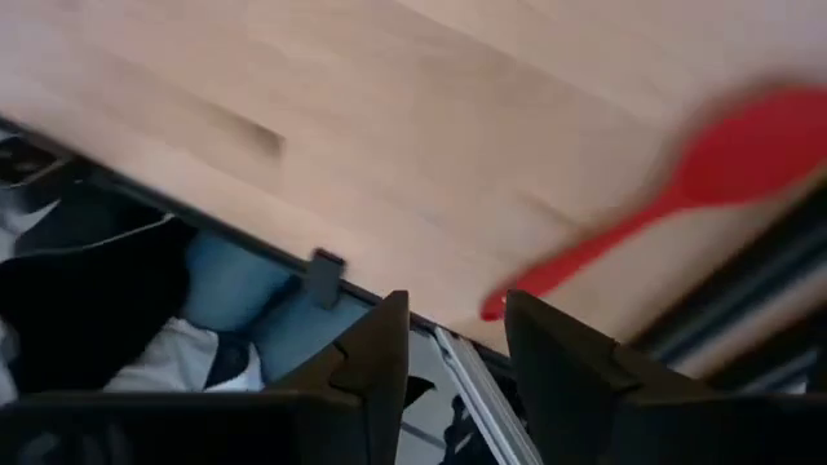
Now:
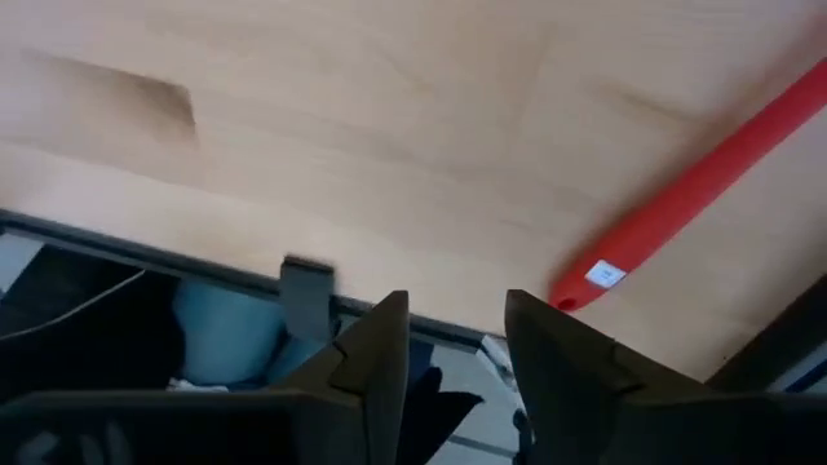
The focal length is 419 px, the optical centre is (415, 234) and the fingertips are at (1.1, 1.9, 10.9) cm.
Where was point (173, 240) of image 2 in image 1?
[227, 214]
